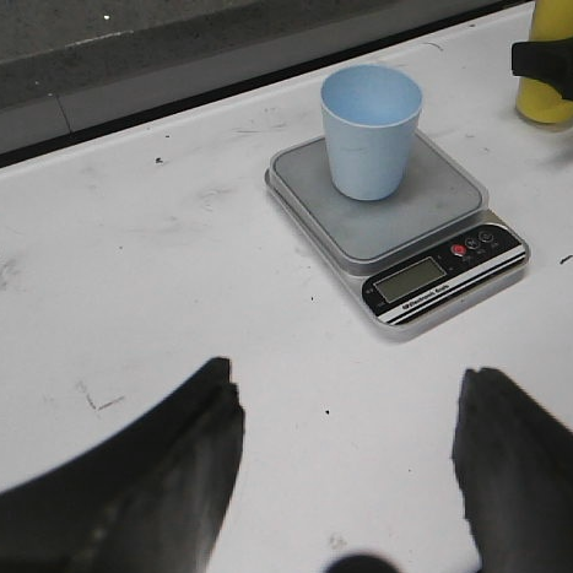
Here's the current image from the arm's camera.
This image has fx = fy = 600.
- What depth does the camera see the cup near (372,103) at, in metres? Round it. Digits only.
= 0.47
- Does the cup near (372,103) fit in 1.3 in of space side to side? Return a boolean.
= false
